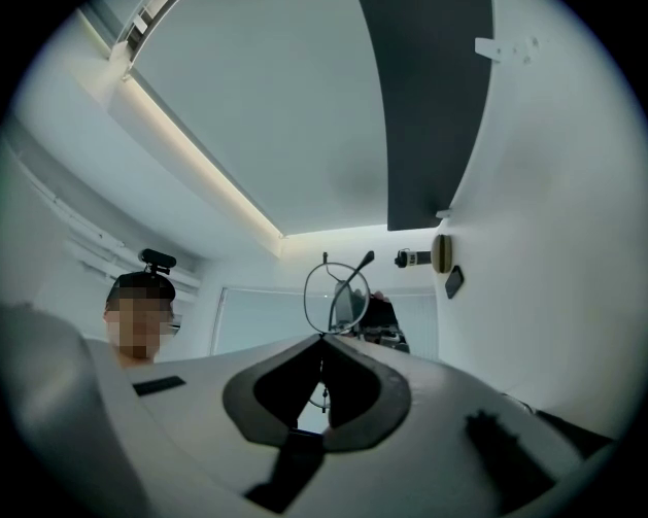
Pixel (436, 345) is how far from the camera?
Around 26.3in.
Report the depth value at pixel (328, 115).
That's 15.6in.
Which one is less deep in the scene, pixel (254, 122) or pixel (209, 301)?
Pixel (254, 122), it seems.
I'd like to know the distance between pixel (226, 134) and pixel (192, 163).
Somewhere around 8.7in.
